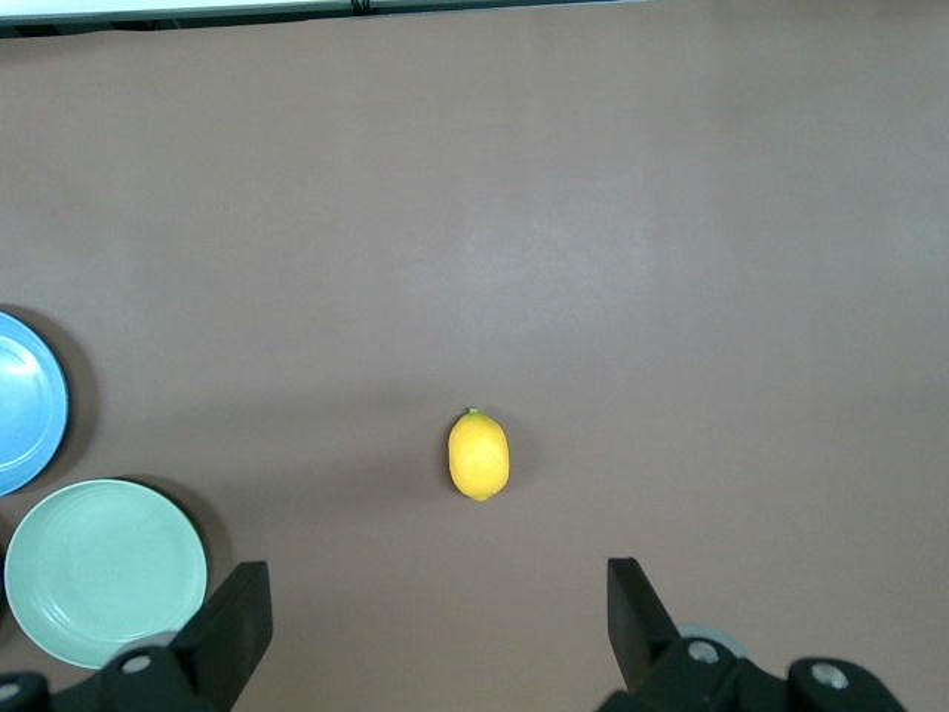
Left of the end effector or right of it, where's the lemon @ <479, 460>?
Right.

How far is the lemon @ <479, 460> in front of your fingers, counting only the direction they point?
38.1 centimetres.

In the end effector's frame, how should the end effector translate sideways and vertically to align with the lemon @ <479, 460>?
1.6 centimetres to the right, 8.3 centimetres down.

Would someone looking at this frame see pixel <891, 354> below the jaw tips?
No.

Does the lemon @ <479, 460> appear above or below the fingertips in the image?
Above.

